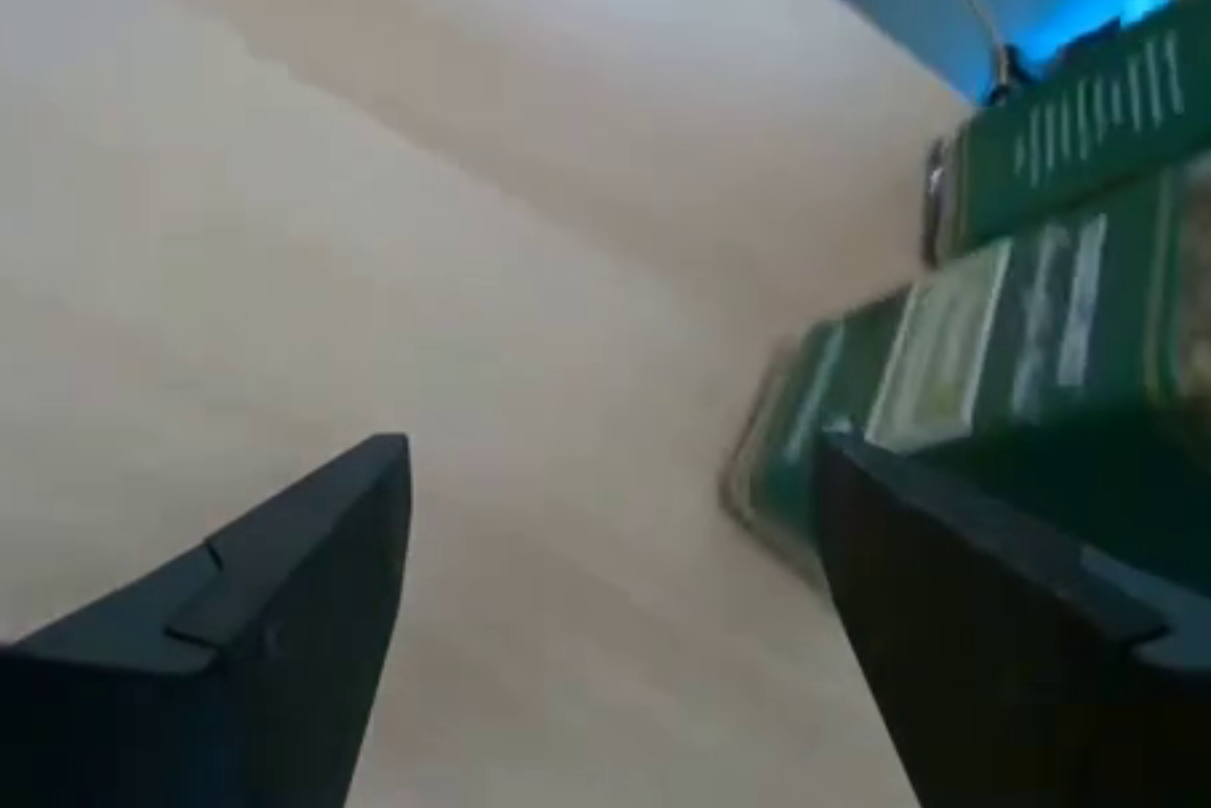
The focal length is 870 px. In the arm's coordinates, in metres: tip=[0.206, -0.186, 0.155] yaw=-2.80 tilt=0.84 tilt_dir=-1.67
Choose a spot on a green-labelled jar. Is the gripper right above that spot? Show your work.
Green-labelled jar: pixel (1132, 305)
Going straight down, the gripper lands at: (532, 512)
Error right in the picture ≈ 0.047 m
Error up in the picture ≈ 0.017 m
Picture right, in the arm's axes = (cos(yaw), sin(yaw)) = (cos(-2.80), sin(-2.80)) = (-0.942, -0.335)
Picture up, in the arm's axes = (-sin(yaw), cos(yaw)) = (0.335, -0.942)
Move = error right × picture right + error up × picture up = 0.047 × (-0.942, -0.335) + 0.017 × (0.335, -0.942) = (-0.039, -0.032) m
Goal = tip + move = (0.206, -0.186) + (-0.039, -0.032) = (0.167, -0.218) m
Length of the move = √((-0.039)² + (-0.032)²) = 0.050 m
Lined up (within 0.02 m)? 0.050 ≥ 0.02, so no
